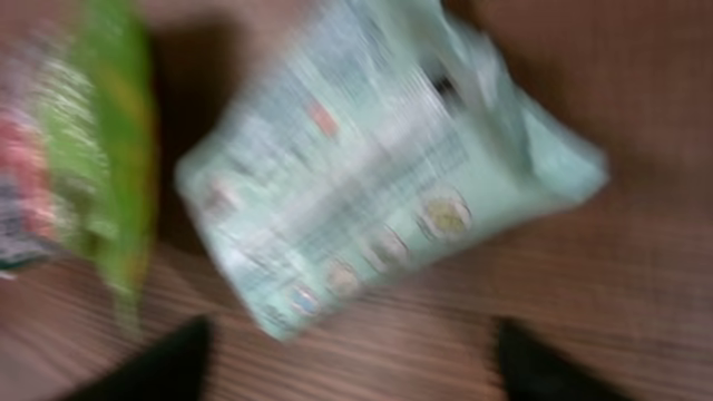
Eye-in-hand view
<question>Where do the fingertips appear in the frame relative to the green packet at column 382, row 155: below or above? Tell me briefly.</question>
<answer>In the frame, the fingertips are below the green packet at column 382, row 155.</answer>
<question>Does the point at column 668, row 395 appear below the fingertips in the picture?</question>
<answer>Yes.</answer>
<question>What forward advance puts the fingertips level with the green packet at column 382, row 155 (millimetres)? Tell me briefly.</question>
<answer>About 16 millimeters along the axis.</answer>
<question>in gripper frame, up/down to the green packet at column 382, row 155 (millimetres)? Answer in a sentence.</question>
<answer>I'd say 43 millimeters up.</answer>
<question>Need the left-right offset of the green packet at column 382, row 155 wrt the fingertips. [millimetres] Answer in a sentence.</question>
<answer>I'd say 8 millimeters to the right.</answer>
